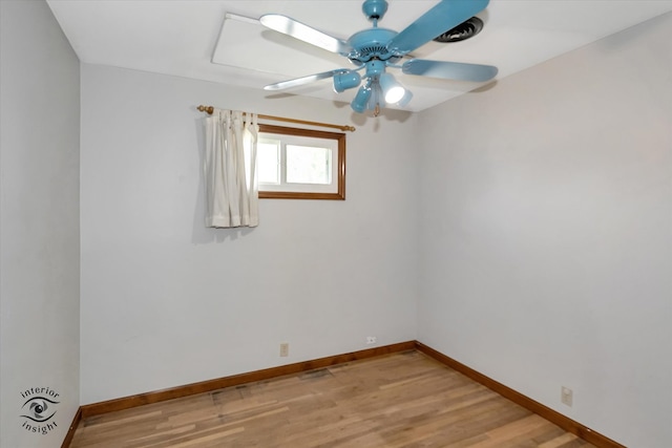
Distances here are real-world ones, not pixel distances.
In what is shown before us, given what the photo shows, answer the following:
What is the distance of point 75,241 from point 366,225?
2287 millimetres

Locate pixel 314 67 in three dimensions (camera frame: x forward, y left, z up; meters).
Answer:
(2.46, 0.15, 1.10)

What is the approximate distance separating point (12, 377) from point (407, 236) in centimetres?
305

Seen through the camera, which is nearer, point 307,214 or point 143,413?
point 143,413

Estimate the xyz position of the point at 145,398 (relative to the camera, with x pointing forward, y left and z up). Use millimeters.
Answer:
(2562, 1394, -1275)

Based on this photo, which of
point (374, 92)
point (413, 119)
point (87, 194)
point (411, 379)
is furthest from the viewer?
point (413, 119)

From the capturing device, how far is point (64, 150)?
79.8 inches

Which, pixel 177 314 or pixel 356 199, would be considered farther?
pixel 356 199

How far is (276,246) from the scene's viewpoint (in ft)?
9.77

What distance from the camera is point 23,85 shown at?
4.86 feet

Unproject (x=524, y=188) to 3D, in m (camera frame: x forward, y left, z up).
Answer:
(2.59, -1.39, 0.26)

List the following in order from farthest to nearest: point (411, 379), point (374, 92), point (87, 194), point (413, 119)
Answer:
point (413, 119)
point (411, 379)
point (87, 194)
point (374, 92)

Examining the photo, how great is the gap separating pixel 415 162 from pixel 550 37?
5.58 feet

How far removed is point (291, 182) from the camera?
308cm

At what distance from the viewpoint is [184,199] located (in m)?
2.67

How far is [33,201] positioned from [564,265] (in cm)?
300

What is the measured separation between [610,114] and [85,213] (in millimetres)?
3379

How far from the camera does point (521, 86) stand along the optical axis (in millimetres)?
2574

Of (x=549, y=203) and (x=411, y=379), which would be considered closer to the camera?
(x=549, y=203)

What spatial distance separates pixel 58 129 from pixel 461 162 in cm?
290

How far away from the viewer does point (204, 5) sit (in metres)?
1.74

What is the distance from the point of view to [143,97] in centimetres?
252

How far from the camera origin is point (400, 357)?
3.45 m
